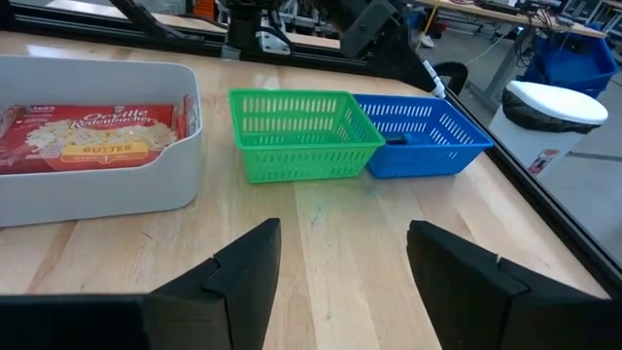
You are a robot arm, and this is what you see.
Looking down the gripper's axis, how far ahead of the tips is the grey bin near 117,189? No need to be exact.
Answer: 13 centimetres
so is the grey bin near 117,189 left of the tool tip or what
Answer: yes
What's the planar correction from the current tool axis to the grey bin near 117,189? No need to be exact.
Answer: left 16 centimetres, then down 4 centimetres
